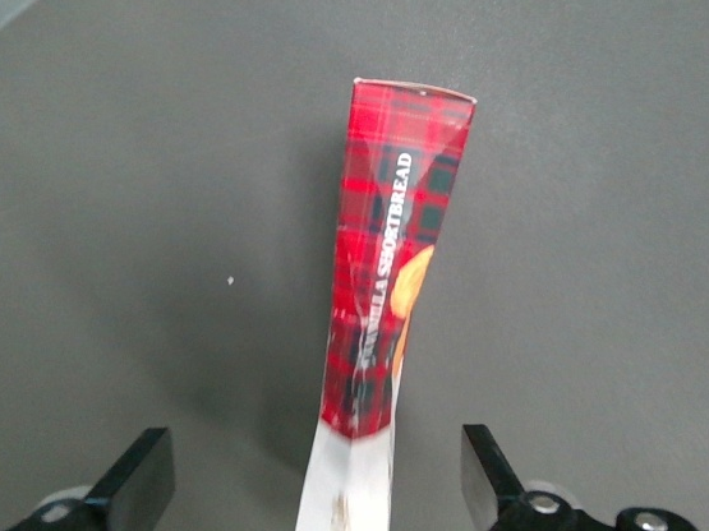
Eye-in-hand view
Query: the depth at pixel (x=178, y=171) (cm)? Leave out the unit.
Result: 27.1
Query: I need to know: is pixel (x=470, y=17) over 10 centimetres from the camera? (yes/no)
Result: yes
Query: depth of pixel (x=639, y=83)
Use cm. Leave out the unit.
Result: 25.9
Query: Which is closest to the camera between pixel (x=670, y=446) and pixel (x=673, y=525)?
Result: pixel (x=673, y=525)
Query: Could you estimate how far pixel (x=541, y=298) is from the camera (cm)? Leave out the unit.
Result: 27.6
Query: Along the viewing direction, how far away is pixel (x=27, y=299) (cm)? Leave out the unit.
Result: 28.3
